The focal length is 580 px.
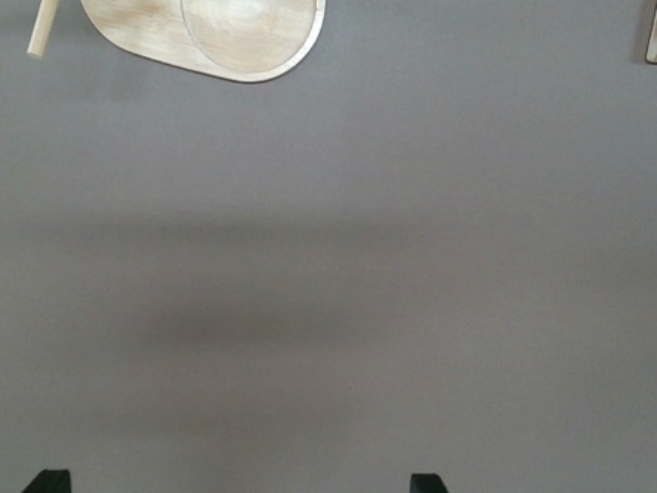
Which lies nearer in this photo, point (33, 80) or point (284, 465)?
point (33, 80)

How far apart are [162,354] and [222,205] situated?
17.2 centimetres

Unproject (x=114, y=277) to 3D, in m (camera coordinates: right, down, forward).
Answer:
(-0.215, 0.031, 0.561)

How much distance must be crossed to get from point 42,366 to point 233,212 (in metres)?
0.261

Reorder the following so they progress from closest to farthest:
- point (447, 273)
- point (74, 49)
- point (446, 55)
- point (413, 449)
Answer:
1. point (74, 49)
2. point (446, 55)
3. point (447, 273)
4. point (413, 449)

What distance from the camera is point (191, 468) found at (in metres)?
0.624

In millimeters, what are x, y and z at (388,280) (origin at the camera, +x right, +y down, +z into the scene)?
(61, 35, 598)

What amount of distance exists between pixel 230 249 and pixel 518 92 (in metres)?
0.317

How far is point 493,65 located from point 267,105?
0.217m

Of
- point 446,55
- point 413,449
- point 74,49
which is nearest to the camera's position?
point 74,49

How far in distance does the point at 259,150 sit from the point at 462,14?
224mm

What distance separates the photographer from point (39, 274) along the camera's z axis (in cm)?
55.0

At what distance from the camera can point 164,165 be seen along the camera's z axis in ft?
1.776

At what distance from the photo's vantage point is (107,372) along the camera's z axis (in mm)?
584

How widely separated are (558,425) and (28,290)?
0.596 m

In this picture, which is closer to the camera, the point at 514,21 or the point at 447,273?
the point at 514,21

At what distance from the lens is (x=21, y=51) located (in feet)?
1.643

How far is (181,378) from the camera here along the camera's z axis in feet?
1.954

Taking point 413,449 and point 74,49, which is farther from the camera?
point 413,449

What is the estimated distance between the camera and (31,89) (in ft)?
1.671

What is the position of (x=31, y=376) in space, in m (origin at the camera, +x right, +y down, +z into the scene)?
(-0.313, 0.137, 0.575)

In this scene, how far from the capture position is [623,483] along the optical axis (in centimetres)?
69.8

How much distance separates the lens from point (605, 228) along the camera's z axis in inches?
24.16
